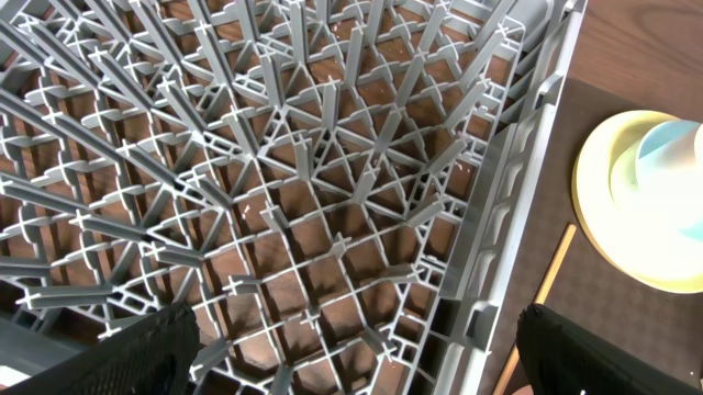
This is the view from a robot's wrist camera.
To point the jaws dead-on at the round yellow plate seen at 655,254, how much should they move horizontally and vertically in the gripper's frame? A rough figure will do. 12 inches right and 5 inches down
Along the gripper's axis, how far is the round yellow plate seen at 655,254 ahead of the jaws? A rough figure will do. roughly 9 inches
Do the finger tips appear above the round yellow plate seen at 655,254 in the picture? no
